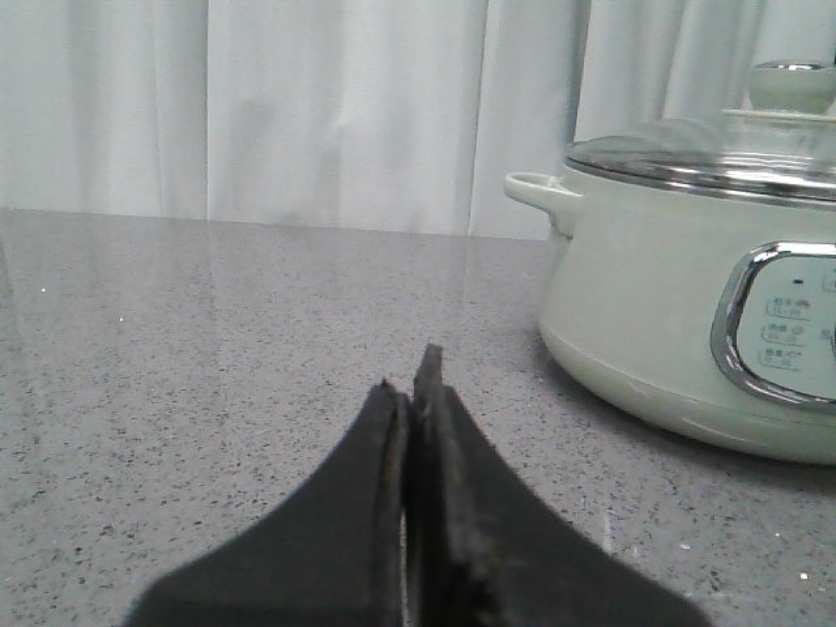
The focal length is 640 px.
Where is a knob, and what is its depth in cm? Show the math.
Location: (790, 85)
Opposite edges: (790, 110), (794, 63)
Size in the image = √((794 − 790)² + (110 − 63)²) = 47 px
True size ≈ 2.4 cm
Distance = focal length × true size / size in the image = 640 × 2.4 / 47 = 32.7 cm
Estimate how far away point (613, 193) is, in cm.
32.8
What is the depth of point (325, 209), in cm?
78.3
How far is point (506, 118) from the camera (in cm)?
74.2
